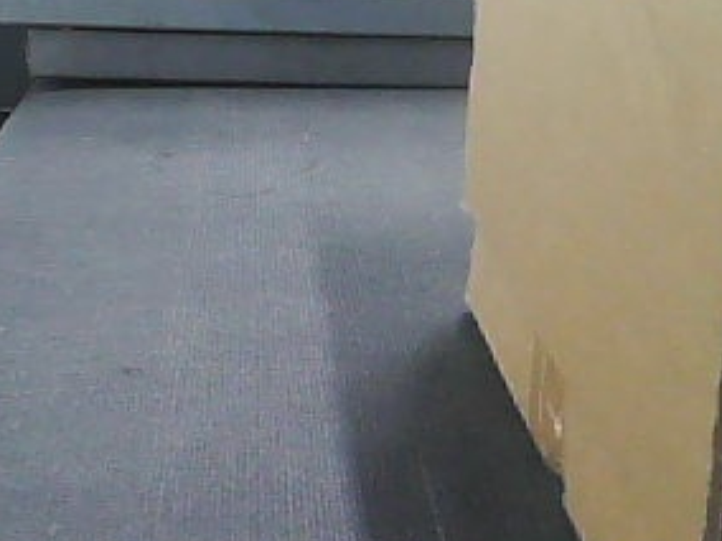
- distance camera to point (176, 156): 83.0 cm
- nearest pick (point (232, 229), point (685, 278)): point (685, 278)
- point (301, 369) compared to point (59, 260), nearer: point (301, 369)
- dist point (232, 229) to point (59, 260): 10.2 cm
- z offset point (169, 46) from point (19, 321): 45.0 cm
- distance from point (19, 321) to point (685, 278): 35.2 cm
- est. distance point (169, 46) to point (301, 369): 55.0 cm
